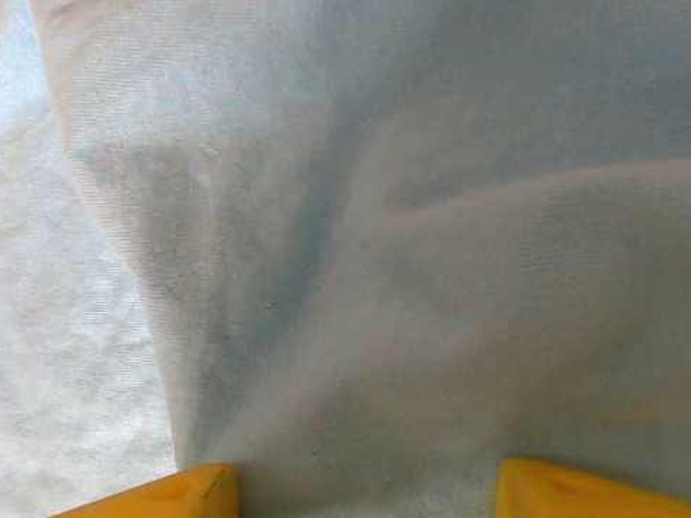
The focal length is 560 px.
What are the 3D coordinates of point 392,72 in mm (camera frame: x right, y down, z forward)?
(8, -33, 98)

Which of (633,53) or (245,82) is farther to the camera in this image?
(245,82)

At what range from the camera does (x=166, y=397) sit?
0.399 feet

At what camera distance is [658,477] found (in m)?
0.080

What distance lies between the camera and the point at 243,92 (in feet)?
0.371

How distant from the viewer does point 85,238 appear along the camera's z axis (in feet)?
0.452

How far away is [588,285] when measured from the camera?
8.0 cm

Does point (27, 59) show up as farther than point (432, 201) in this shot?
Yes

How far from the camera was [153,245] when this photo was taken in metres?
0.120

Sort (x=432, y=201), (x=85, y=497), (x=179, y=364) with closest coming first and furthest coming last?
(x=432, y=201) → (x=179, y=364) → (x=85, y=497)

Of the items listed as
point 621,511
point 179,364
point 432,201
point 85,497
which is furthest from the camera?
point 85,497

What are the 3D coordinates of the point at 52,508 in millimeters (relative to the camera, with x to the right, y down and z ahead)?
(-79, 67, 149)

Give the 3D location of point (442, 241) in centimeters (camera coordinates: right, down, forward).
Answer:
(1.6, -0.3, 9.1)

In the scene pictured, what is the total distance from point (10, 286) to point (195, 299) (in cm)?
7.1

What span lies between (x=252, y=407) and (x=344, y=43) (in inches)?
2.76

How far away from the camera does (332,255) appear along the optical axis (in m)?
0.103

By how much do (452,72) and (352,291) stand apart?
4.1 cm

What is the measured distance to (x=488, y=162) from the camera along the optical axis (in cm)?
9.1

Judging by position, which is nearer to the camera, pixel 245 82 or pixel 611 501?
pixel 611 501

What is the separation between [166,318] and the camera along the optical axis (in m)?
0.118

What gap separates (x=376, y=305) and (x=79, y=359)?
3.42 inches

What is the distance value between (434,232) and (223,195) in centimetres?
4.5

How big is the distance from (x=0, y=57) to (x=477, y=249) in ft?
0.452
